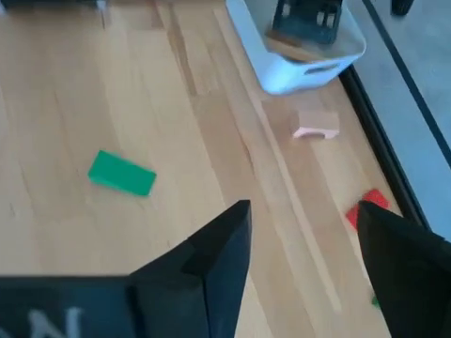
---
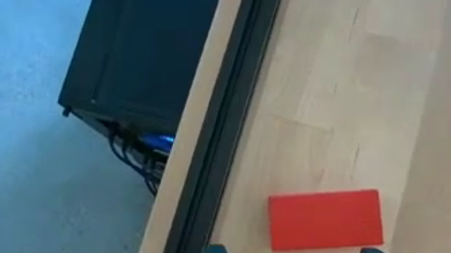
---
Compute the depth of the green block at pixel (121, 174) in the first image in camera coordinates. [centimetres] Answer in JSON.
{"estimate_cm": 32.2}
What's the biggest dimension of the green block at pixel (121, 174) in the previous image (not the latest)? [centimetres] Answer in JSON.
{"estimate_cm": 6.4}
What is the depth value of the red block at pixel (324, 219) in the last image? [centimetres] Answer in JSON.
{"estimate_cm": 23.7}
